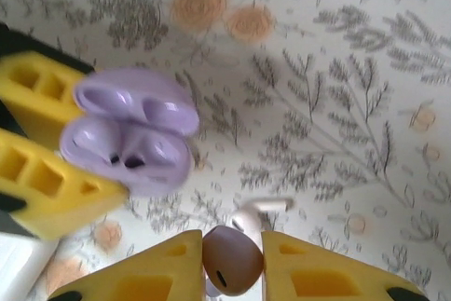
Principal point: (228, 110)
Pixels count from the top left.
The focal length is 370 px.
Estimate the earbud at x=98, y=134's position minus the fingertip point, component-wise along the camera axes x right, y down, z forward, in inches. [-1.8, -1.1, 1.3]
